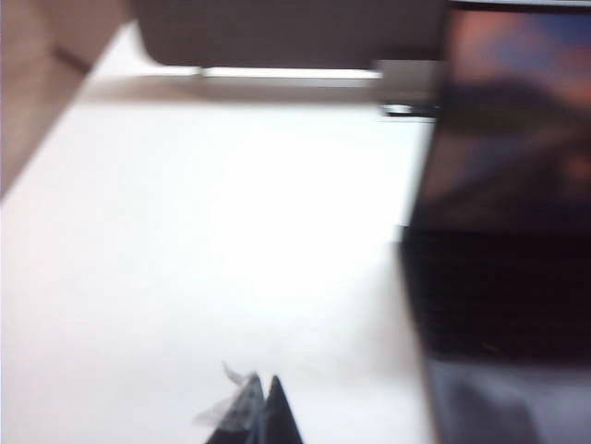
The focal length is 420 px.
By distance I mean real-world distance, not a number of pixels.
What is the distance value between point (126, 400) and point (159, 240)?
0.187m

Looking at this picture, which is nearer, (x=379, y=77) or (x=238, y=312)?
(x=238, y=312)

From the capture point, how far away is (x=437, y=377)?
0.353 meters

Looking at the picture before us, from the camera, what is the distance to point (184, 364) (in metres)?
0.375

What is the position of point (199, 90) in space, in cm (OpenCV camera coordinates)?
(-18.7, -24.0, 75.8)

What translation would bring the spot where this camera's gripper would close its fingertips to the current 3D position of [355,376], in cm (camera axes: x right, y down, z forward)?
(5.6, 9.7, 27.6)

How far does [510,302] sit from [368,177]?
25.1 centimetres

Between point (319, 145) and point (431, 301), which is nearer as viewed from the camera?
point (431, 301)

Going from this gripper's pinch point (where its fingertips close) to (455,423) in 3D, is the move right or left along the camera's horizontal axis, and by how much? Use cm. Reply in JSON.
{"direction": "right", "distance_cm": 12.7}

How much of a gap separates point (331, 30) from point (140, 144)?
1.195 ft

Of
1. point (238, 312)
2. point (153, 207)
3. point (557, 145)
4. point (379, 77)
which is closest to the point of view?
point (557, 145)

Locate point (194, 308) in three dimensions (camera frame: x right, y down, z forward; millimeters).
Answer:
(-109, 85, 419)

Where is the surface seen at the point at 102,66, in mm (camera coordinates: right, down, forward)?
(-391, -305, 818)

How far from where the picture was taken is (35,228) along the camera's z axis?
49.4cm

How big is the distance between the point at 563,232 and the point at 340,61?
47.7 centimetres

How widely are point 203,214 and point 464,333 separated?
0.323 meters

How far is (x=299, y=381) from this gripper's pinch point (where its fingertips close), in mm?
289

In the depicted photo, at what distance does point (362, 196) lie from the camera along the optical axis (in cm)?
55.3

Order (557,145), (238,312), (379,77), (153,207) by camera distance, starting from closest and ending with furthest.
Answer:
(557,145), (238,312), (153,207), (379,77)

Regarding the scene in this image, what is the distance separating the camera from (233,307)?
0.420m

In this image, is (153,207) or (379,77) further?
(379,77)

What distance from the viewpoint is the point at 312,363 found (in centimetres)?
37.8

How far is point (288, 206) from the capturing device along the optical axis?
53.5 centimetres

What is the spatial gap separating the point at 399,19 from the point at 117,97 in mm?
494

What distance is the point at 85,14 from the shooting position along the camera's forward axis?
2196mm

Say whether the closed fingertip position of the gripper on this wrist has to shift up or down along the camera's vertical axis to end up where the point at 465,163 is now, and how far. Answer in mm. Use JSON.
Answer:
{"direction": "up", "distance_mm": 92}

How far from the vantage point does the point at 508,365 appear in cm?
36.0
